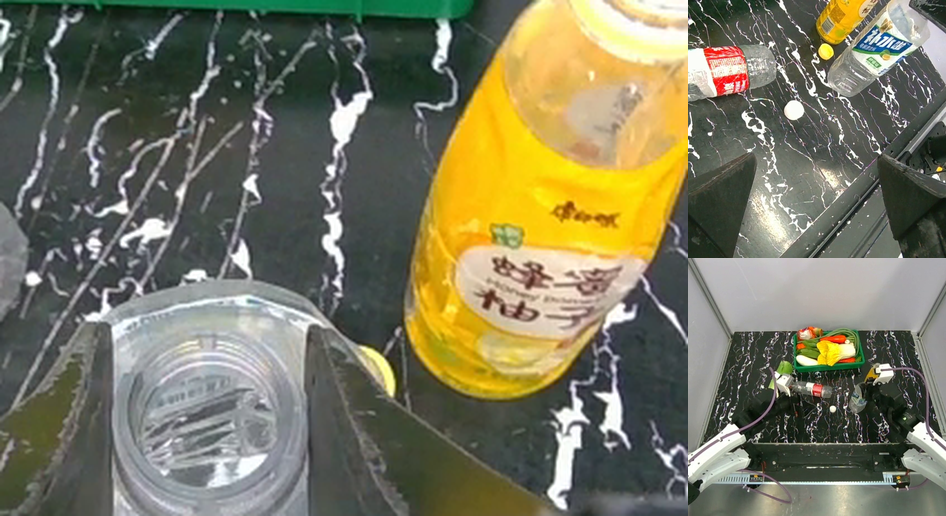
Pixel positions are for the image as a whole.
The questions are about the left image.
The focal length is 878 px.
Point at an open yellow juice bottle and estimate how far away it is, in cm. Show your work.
Location: (583, 200)
Endpoints: (474, 92), (684, 177)
Apparent size = √((684 - 474)² + (177 - 92)²) = 227 px
Physical size ≈ 4.9 cm
Depth = focal length × physical size / apparent size = 878 × 4.9 / 227 = 19.0 cm
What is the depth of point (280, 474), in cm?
14.7
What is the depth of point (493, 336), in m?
0.266
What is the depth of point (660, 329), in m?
0.336
